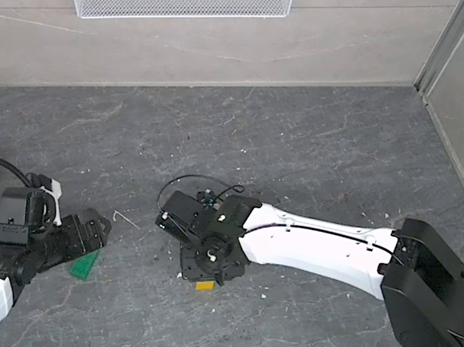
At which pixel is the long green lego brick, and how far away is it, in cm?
(82, 266), 90.6 cm
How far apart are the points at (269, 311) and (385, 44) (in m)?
0.715
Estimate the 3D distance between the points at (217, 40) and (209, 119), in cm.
19.3
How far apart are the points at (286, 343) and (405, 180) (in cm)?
46.8
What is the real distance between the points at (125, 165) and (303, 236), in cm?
59.1
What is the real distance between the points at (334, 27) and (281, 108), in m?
0.228
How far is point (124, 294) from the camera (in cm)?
89.2
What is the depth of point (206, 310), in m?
0.876
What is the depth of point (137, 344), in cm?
83.6
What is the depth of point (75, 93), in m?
1.231
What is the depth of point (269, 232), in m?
0.576
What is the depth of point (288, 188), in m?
1.047
